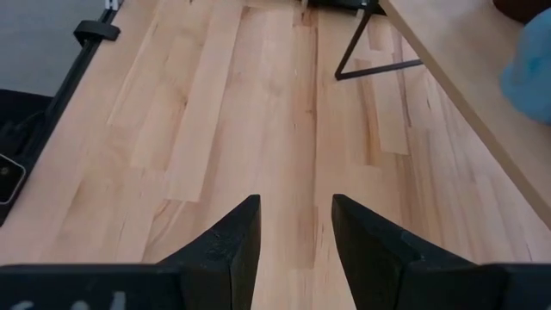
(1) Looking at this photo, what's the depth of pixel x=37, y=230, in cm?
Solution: About 29.0 centimetres
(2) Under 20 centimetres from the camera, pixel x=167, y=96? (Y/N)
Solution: N
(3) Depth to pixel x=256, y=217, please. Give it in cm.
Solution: About 8.6 centimetres
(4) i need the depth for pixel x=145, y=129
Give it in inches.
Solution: About 14.2 inches
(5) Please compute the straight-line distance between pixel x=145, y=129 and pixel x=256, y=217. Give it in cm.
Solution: About 32.4 centimetres
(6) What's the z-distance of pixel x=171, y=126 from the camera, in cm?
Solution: About 36.8 centimetres
